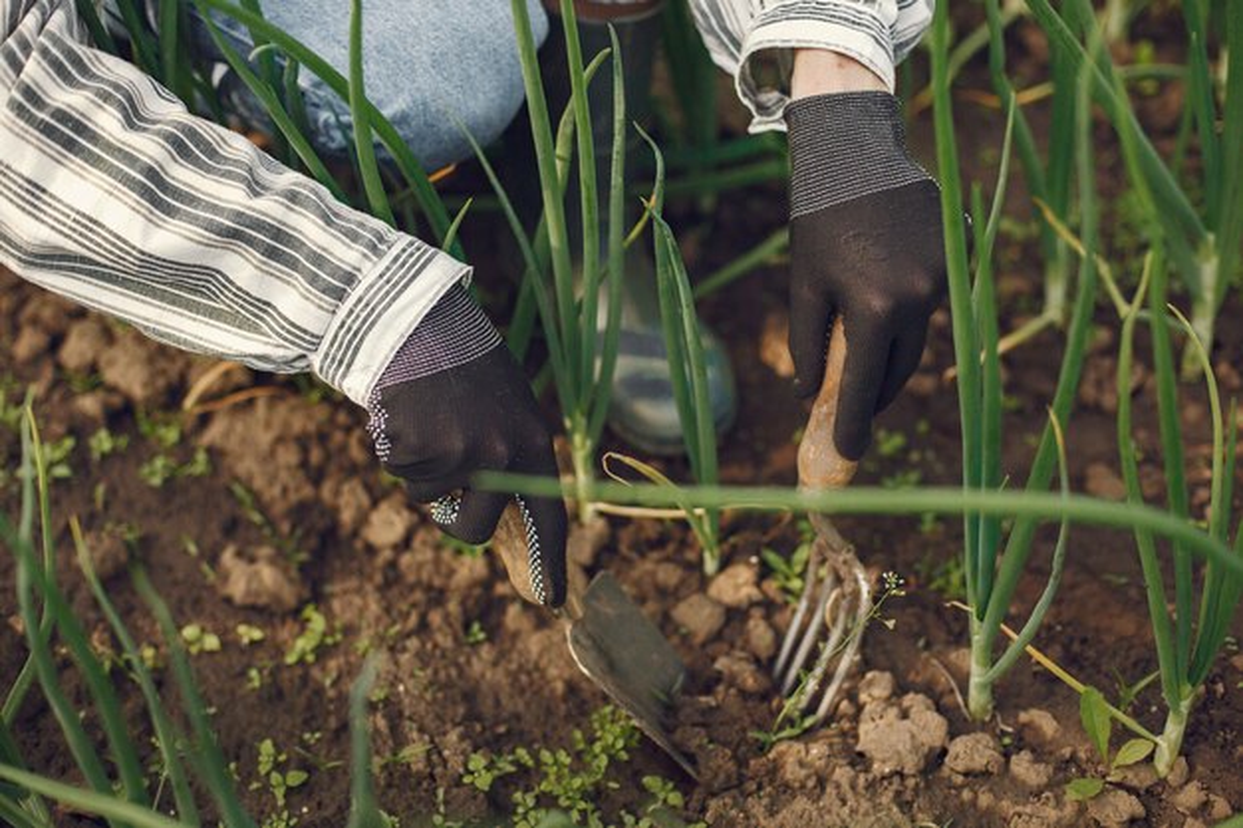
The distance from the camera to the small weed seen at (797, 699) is 120.4 centimeters.
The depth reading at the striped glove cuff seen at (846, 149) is 115.0 centimeters.
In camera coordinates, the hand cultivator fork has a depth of 120.0 centimeters.
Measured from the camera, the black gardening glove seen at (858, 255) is 113.2 centimeters away.
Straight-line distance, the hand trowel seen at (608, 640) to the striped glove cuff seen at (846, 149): 30.9 centimeters.
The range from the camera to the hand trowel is 121.3 centimeters.
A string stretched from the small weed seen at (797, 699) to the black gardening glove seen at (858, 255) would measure 26.0 centimeters.
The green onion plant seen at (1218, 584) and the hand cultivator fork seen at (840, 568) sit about 22.3 centimeters from each other.
